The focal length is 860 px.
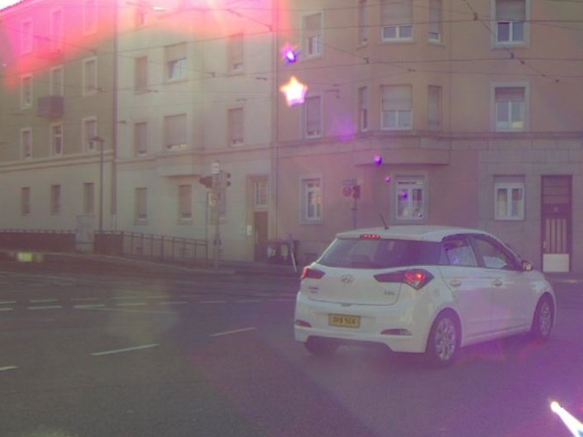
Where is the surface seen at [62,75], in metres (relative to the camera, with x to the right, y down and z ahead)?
(-13.18, -8.10, 53.35)

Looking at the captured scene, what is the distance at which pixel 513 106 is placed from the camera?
3634 centimetres

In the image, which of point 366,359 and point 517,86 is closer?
point 366,359

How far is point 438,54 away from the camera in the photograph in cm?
3335

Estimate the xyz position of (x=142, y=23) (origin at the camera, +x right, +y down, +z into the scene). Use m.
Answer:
(-7.61, -9.83, 46.88)

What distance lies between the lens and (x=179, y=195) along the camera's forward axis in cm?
4451

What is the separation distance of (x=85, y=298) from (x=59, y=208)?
130 feet

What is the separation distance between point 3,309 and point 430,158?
74.1ft

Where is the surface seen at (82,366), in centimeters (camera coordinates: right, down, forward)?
(-188, 132, 831)

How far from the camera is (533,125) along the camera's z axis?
32.5 m

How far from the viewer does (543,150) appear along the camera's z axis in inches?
1277

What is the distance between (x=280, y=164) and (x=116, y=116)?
14099mm

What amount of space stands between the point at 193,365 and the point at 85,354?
1297mm

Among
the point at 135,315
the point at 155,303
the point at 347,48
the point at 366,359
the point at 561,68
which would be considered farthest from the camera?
the point at 347,48

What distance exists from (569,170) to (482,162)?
3420 mm

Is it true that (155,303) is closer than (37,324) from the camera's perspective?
No

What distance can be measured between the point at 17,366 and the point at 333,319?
2965 millimetres

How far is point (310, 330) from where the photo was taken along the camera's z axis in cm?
904

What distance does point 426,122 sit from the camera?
3292 cm

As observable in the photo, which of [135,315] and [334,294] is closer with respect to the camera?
[334,294]

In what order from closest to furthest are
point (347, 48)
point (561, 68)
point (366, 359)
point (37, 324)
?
point (366, 359) → point (37, 324) → point (561, 68) → point (347, 48)

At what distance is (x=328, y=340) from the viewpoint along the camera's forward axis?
9749mm

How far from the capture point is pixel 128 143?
4783 cm
